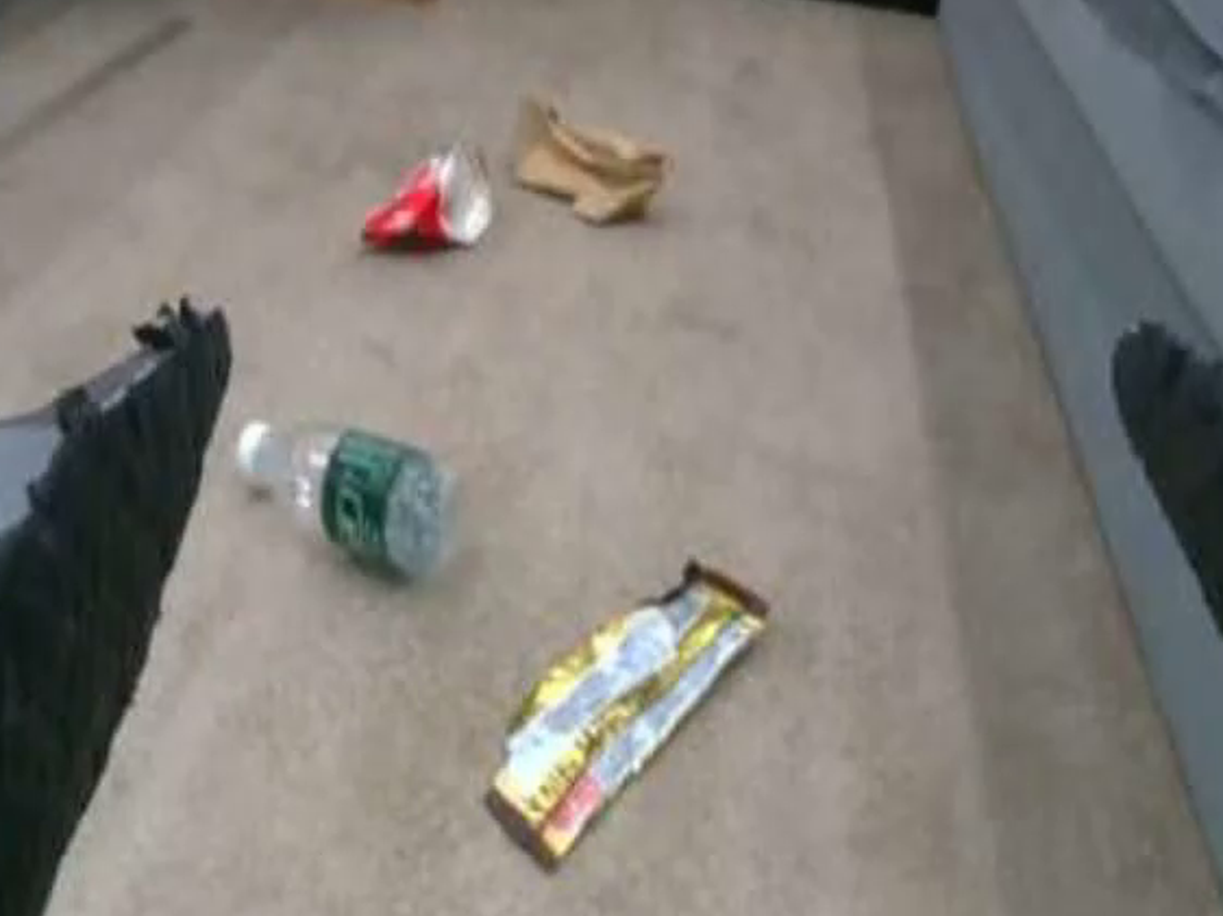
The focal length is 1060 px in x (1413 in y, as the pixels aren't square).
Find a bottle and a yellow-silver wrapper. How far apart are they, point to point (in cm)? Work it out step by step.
Bottle: pixel (375, 494), depth ≈ 66.1 cm
Yellow-silver wrapper: pixel (614, 701), depth ≈ 61.8 cm
Offset in the image plane ≈ 17.1 cm
Depth offset = 66.1 − 61.8 = 4.3 cm
Distance = √(offset in the image plane² + depth offset²) = √(17.1² + 4.3²) = 17.6 cm
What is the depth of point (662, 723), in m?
0.614
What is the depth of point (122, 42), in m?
1.399
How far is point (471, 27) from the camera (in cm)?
156.7
